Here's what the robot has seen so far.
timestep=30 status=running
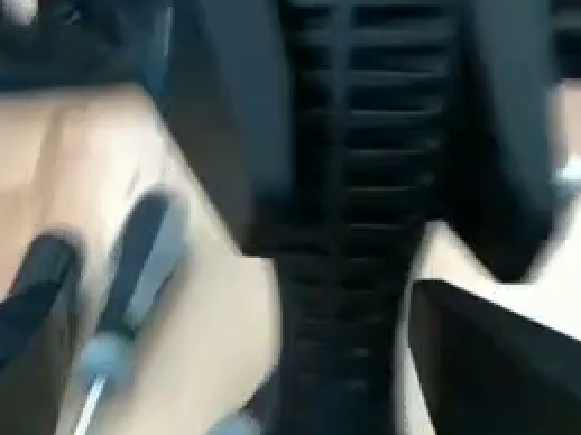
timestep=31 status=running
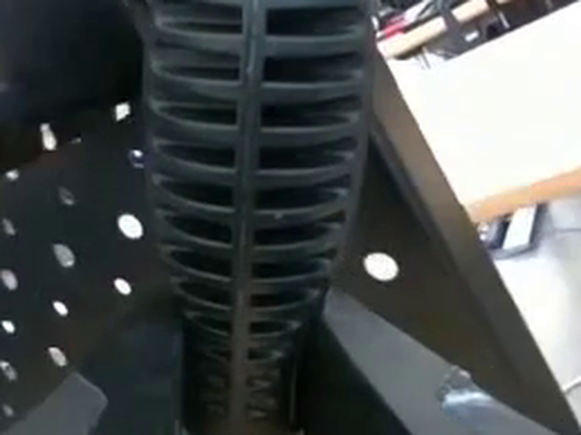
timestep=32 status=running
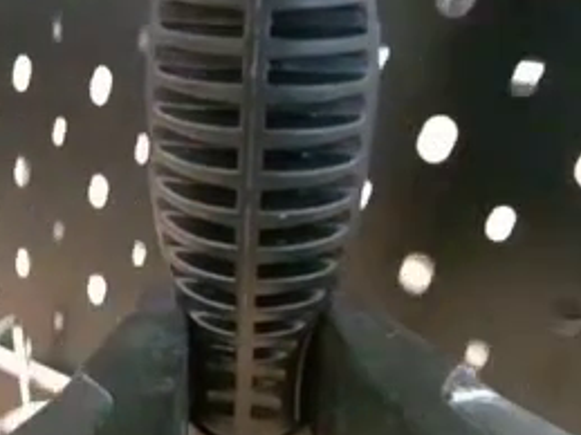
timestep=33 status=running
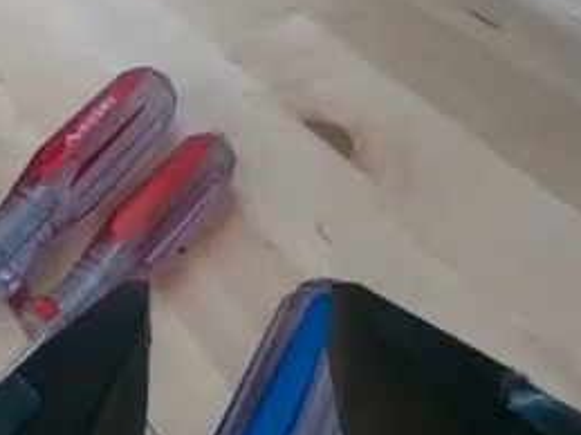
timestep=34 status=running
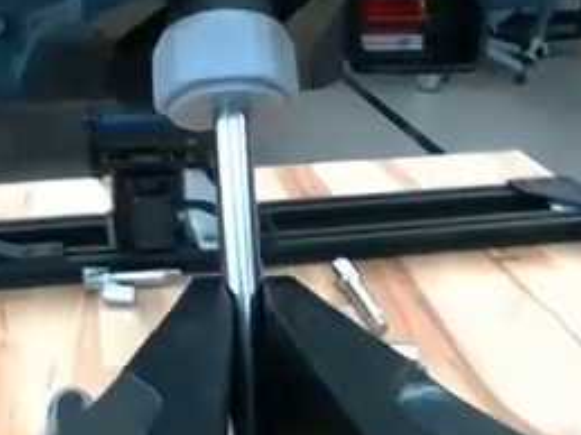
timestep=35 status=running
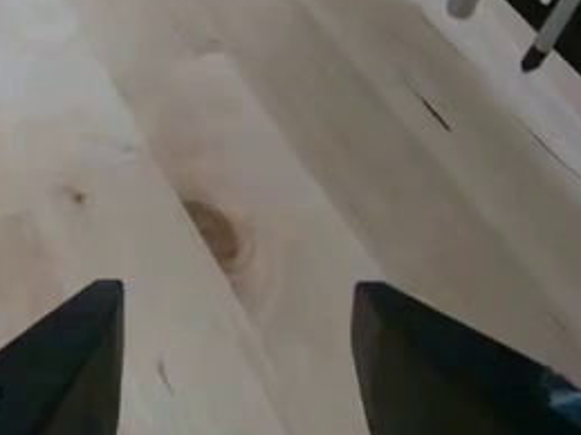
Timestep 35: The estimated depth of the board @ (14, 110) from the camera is 22.8 centimetres.
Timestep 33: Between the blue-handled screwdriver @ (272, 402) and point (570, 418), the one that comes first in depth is point (570, 418).
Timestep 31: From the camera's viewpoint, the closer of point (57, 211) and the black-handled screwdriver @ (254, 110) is the black-handled screwdriver @ (254, 110).
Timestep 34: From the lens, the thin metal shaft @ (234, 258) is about 10.3 centimetres away.
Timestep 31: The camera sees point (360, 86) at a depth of 7.8 centimetres.
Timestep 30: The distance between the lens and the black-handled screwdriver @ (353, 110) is 8.3 centimetres.
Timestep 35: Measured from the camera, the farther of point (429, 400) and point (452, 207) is point (452, 207).
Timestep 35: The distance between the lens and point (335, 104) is 26.0 centimetres.
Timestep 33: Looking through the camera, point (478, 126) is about 28.7 centimetres away.
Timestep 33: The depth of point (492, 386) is 7.7 centimetres.
